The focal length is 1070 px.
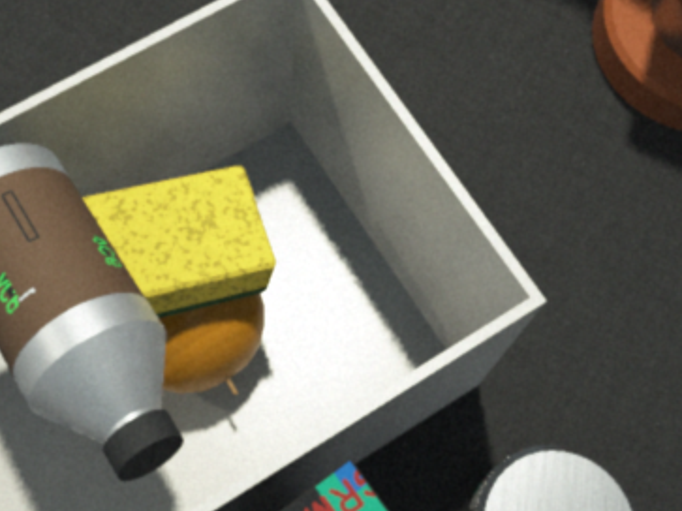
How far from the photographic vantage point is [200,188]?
1.738ft

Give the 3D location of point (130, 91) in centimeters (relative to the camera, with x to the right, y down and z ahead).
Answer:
(-10.3, -8.0, 51.4)

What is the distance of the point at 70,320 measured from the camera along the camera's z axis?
424mm

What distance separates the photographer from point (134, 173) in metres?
0.597

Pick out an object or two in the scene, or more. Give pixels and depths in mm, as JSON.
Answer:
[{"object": "bottle", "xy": [59, 303], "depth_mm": 427}, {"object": "sponge", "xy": [190, 239], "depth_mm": 517}]

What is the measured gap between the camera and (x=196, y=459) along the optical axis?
23.41 inches

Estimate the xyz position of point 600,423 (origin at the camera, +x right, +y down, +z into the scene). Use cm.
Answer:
(14.5, 9.4, 61.6)

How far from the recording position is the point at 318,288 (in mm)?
629

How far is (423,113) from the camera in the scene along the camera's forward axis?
26.48 inches

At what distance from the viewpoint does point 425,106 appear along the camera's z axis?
67.4cm

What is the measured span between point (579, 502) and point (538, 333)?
0.104 m

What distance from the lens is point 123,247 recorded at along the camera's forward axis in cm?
50.7
